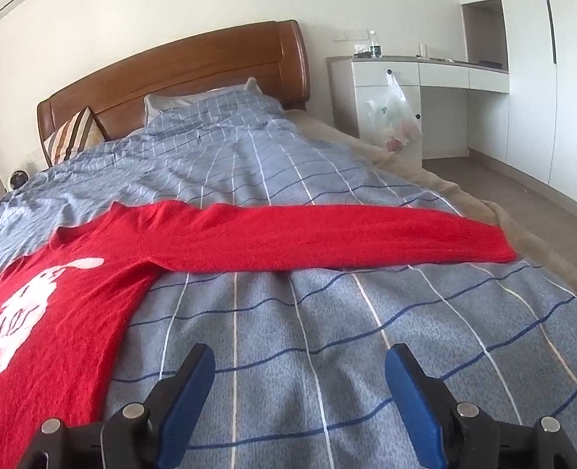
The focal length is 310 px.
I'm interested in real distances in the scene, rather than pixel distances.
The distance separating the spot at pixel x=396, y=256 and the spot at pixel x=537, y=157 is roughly 77.8in.
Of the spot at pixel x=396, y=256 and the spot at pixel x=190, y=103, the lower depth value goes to the spot at pixel x=396, y=256.
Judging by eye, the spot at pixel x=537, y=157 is 55.9in from the camera.
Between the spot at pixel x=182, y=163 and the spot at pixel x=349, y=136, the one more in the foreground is the spot at pixel x=182, y=163.
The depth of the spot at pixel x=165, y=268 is 10.9in.
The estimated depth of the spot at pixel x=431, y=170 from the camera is 76.0in.
